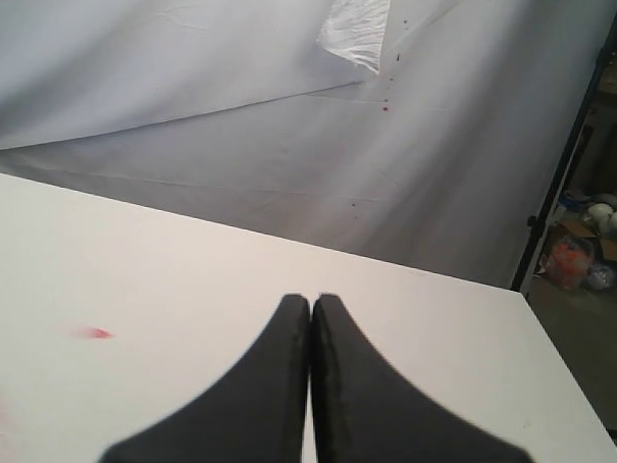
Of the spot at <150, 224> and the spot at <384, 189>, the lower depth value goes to the spot at <150, 224>.
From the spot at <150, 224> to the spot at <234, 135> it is 2.0 ft.
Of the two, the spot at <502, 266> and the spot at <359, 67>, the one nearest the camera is the spot at <359, 67>.
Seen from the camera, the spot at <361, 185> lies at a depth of 4.1 ft.
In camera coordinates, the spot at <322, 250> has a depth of 2.3 ft.
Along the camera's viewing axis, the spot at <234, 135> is 4.0 ft out.
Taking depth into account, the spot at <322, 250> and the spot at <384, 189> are 2.0 ft apart.
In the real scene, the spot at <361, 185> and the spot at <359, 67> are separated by 0.9 ft, point to point.
